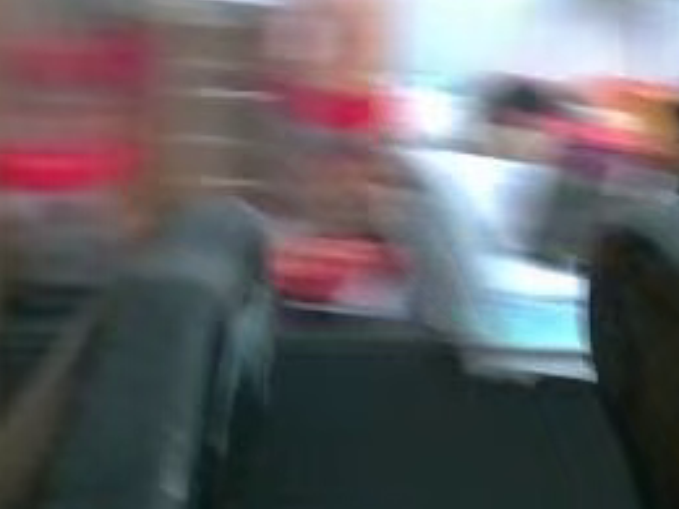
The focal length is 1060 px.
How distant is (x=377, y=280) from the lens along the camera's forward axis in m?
0.778

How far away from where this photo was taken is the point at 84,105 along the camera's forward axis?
750 millimetres

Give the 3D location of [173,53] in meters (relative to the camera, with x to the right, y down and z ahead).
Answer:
(-0.122, -0.147, 0.768)

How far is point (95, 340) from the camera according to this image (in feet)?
0.223

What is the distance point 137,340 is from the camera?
0.221 feet

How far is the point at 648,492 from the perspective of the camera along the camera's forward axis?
0.089 m

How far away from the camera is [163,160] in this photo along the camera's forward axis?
2.608 ft

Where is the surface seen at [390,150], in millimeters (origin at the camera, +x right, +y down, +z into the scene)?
(40, -87, 875)

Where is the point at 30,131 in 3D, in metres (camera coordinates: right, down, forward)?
(-0.218, -0.087, 0.733)

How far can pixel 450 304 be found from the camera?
78.5 centimetres

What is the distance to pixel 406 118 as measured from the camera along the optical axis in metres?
0.898

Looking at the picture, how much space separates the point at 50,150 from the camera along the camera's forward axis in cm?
73.1
